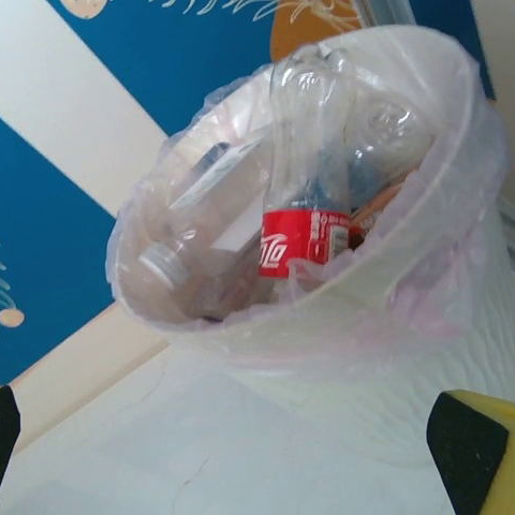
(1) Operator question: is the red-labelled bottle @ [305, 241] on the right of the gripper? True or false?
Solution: True.
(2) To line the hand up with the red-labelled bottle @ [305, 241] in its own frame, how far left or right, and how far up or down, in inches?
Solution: 2.1 inches right; 1.5 inches down.
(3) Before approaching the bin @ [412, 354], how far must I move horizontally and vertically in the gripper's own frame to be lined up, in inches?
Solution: 3.9 inches right; 2.8 inches down.
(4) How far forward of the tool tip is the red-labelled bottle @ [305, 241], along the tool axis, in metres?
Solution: 0.174 metres.
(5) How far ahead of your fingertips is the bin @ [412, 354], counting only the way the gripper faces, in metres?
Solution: 0.106 metres.
